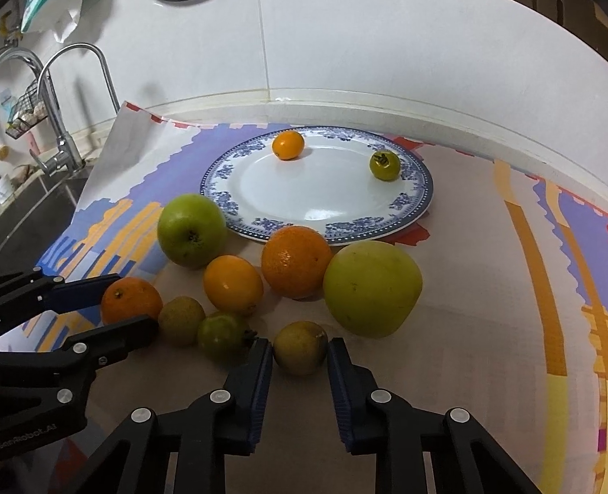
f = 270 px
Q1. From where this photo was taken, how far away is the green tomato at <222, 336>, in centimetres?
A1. About 11.8 cm.

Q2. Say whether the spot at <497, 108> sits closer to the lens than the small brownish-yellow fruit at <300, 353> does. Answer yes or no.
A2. no

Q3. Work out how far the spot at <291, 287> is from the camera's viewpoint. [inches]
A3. It's 5.5 in away.

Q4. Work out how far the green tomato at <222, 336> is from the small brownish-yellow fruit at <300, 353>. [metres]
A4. That's roughly 0.039 m.

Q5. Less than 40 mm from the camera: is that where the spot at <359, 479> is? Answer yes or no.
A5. no

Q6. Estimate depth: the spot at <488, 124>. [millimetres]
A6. It's roughly 254 mm from the lens.

